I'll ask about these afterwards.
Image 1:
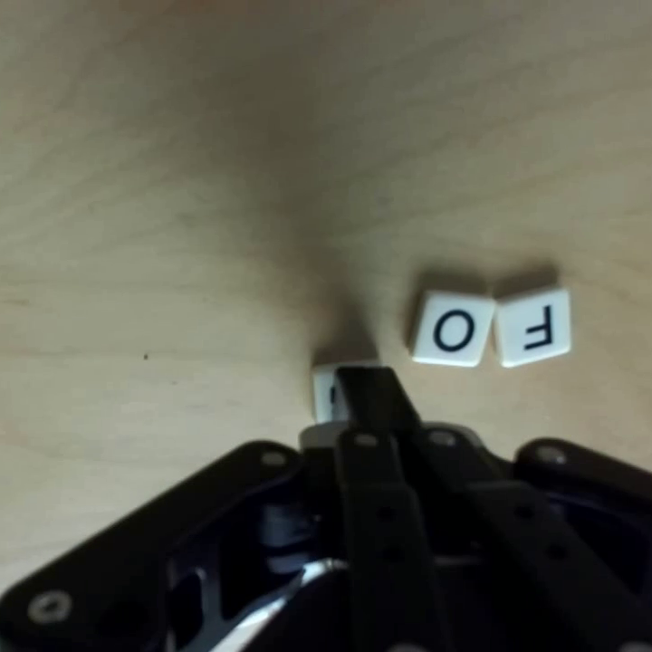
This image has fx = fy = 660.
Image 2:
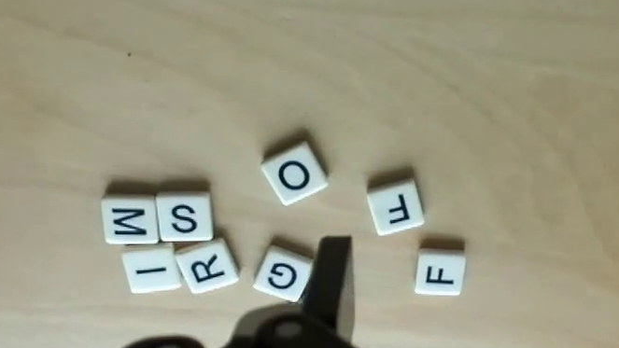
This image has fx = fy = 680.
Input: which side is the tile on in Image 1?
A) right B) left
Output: A) right
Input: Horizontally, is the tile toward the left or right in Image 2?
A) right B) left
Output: B) left
